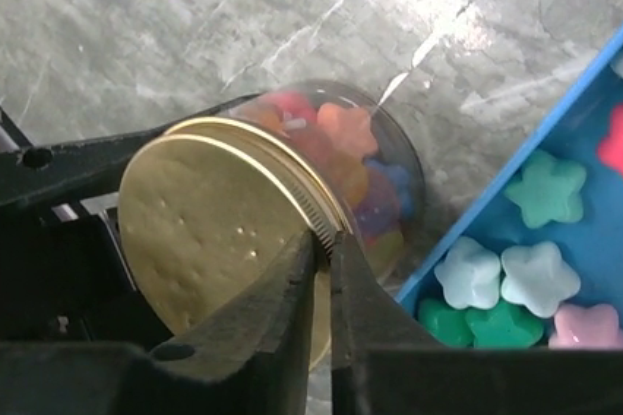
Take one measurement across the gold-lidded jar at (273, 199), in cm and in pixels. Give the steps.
Real size ≈ 10.1 cm
Edges: (122, 240), (417, 160)
Apparent size = √((417 − 122)² + (240 − 160)²) = 306 px
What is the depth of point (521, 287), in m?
0.176
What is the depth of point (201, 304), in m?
0.179
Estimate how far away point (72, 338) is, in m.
0.216
